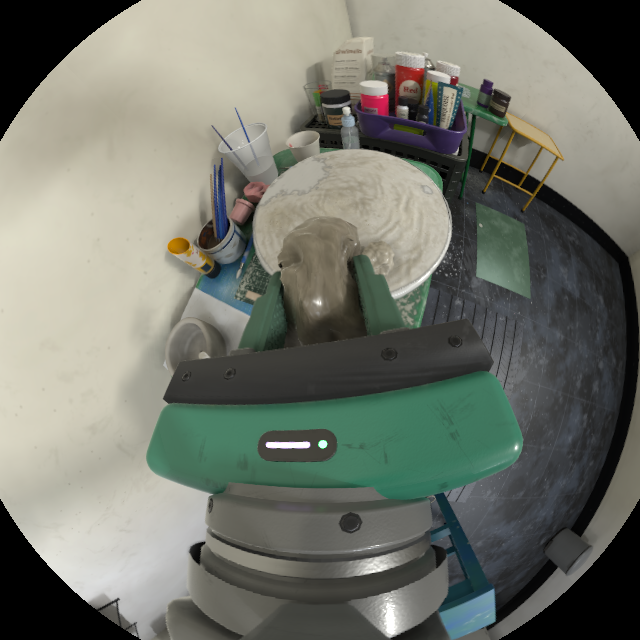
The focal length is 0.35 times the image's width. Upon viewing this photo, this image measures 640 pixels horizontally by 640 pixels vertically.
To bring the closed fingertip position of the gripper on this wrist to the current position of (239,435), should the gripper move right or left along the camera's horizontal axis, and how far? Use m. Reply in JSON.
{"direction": "left", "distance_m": 0.022}

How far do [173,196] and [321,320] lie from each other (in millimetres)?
383

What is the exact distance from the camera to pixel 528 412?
2.131 feet

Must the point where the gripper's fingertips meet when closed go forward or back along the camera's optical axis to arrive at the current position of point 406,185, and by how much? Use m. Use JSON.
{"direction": "forward", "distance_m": 0.115}

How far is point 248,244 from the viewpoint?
366 millimetres

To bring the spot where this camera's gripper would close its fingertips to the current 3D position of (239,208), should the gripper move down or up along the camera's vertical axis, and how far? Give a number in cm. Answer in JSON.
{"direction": "up", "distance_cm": 17.9}

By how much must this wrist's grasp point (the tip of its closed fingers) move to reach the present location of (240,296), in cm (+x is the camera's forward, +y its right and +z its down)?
(20.2, -13.4, -0.8)

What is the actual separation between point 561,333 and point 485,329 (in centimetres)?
58.0

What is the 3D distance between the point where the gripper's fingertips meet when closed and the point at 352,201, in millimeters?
187

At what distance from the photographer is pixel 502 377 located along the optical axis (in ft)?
2.370

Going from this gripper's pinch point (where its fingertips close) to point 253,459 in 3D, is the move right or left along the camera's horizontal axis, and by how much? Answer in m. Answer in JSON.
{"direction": "left", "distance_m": 0.017}

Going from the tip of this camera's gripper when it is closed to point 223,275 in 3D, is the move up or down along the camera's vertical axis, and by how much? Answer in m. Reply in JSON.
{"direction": "up", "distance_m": 0.050}

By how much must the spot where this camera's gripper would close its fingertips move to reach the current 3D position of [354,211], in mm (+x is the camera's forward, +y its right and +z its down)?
(119, 45, -114)

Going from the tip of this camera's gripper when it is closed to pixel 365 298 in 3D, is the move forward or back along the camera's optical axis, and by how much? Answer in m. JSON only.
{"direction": "back", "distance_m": 0.047}

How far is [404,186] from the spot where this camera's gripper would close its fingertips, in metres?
0.234

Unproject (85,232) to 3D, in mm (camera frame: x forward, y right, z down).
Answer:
(163, -326, -122)

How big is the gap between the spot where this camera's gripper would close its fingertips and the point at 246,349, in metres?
0.081

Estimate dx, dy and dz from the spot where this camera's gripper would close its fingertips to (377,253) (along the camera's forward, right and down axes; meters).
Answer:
(0.081, 0.062, -0.042)

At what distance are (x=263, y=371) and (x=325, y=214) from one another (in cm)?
26.5

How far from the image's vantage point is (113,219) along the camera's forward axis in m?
0.200
